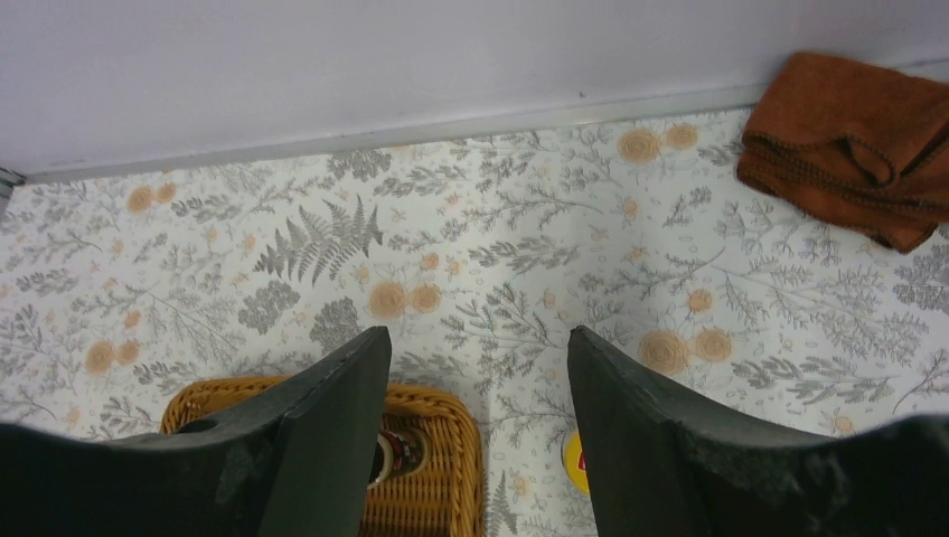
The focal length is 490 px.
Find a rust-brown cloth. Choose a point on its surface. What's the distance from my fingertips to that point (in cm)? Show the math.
Where the fingertips would meet: pixel (476, 333), depth: about 14.9 cm
Rust-brown cloth: pixel (851, 145), depth: about 38.4 cm
Forward = object depth - fingertip depth = 38.4 - 14.9 = 23.5 cm
Right of the fingertips: about 29.9 cm
Down from the fingertips: about -12.1 cm
Total distance = sqrt(forward^2 + right^2 + down^2) = sqrt(23.5^2 + 29.9^2 + (-12.1)^2) = 39.9 cm
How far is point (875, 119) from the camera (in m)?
0.387
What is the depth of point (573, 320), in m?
0.436
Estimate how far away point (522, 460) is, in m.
0.409
